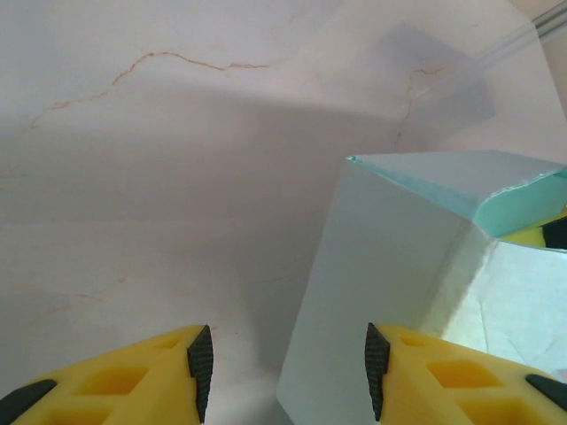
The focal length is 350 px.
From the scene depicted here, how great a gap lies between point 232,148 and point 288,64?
7.8 cm

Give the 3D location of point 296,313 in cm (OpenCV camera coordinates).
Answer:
(0.6, 5.1, 17.3)

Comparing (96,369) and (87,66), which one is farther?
(87,66)

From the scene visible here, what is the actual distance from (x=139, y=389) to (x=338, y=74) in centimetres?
23.2

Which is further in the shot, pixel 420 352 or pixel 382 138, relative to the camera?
pixel 382 138

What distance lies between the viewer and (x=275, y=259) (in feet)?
0.571

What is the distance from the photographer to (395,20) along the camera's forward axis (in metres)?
0.315

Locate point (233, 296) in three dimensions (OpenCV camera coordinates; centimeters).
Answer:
(-2.3, 3.8, 15.6)

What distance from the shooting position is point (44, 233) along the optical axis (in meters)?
0.120

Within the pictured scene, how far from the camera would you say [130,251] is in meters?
0.136

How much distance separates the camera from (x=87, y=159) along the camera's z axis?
13.5 centimetres

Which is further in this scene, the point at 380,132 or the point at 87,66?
the point at 380,132

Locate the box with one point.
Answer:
(389, 292)

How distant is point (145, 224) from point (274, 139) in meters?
0.086

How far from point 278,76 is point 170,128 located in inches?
3.22

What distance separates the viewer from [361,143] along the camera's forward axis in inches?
9.41

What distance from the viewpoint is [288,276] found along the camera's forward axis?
6.93 inches

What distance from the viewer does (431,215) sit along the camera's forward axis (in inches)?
3.43
